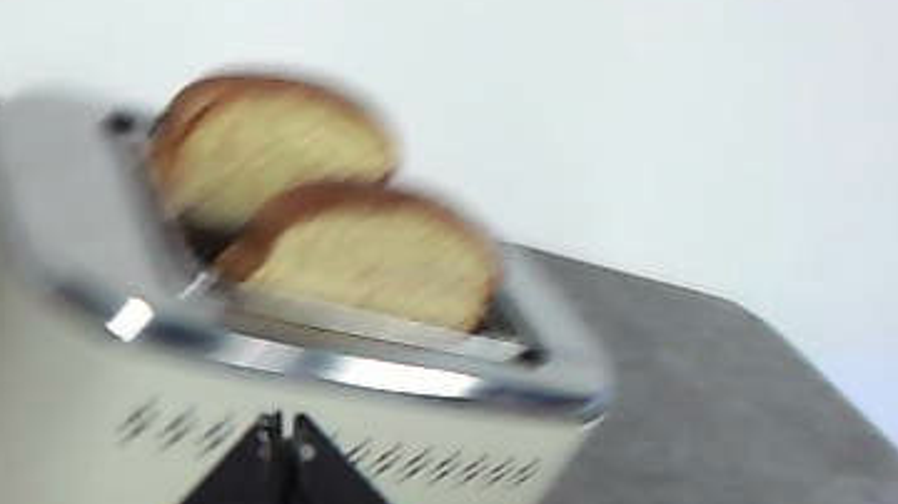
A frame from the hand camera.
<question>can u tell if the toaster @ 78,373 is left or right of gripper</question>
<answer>In this image, the toaster @ 78,373 sits on the gripper's left.</answer>
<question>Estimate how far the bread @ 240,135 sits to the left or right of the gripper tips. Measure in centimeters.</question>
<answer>Centering the tool tip on the bread @ 240,135 calls for a sideways translation of 1.6cm to the left.</answer>
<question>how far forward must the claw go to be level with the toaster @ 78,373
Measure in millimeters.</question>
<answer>The remaining forward travel before the fingers are even with the toaster @ 78,373 is 189mm.</answer>
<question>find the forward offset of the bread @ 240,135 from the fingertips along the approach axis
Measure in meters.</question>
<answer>Projected onto the approach axis, the distance from the fingertips to the bread @ 240,135 comes to 0.300m.</answer>
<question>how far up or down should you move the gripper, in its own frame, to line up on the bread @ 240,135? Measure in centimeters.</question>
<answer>For the arm to point straight at the bread @ 240,135, its up/down shift in the end effector's frame is 4.8cm down.</answer>
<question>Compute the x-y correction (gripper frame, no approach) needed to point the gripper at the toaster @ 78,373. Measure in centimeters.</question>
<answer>The in-plane displacement from the gripper axis to the toaster @ 78,373 amounts to 6.2cm to the left and 9.0cm down.</answer>
